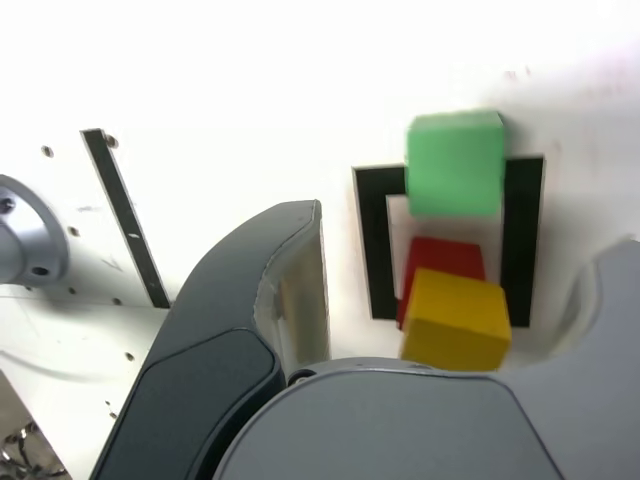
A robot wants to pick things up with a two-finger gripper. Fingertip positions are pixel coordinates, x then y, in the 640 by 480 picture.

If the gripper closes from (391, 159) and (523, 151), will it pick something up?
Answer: Yes

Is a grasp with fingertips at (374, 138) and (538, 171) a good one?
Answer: Yes

